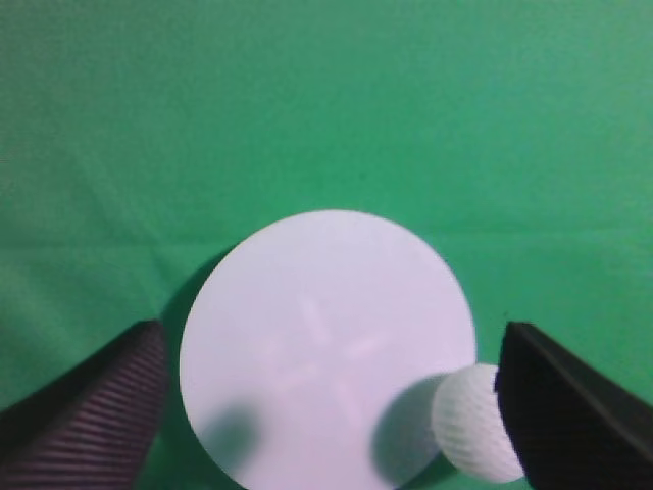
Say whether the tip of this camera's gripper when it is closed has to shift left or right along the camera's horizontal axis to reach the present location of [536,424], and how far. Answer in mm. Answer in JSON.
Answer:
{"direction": "right", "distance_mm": 33}

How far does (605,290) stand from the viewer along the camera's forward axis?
20.0 cm

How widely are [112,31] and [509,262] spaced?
0.191 meters

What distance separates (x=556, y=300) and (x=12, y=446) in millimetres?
190

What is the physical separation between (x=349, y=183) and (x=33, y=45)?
14.8 cm

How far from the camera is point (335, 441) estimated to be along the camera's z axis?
0.204 m

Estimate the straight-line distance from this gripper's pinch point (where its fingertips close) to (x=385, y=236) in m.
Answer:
0.087

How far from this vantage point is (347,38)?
0.679 ft

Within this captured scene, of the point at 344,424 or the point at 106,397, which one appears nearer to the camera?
the point at 106,397

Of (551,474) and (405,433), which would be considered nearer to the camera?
(551,474)

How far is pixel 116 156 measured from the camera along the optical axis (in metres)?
0.215

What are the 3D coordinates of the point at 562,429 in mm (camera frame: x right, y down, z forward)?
(36, 31, 78)

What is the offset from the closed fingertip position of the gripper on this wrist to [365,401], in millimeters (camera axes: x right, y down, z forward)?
(14, 38, 83)

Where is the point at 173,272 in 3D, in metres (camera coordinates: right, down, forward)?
(-0.065, 0.019, 0.214)

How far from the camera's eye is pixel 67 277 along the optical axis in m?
0.217

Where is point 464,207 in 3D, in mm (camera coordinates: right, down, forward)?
(56, -8, 204)

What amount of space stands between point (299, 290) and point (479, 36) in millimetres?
125

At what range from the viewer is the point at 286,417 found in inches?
8.02

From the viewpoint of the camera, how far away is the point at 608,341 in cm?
20.1

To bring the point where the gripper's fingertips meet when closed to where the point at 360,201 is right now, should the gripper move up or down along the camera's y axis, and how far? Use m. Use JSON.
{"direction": "up", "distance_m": 0.043}

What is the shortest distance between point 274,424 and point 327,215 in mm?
87

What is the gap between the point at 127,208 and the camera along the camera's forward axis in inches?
8.46

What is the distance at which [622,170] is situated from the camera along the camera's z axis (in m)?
0.199

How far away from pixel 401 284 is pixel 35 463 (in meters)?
0.152

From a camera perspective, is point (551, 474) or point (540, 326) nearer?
point (551, 474)
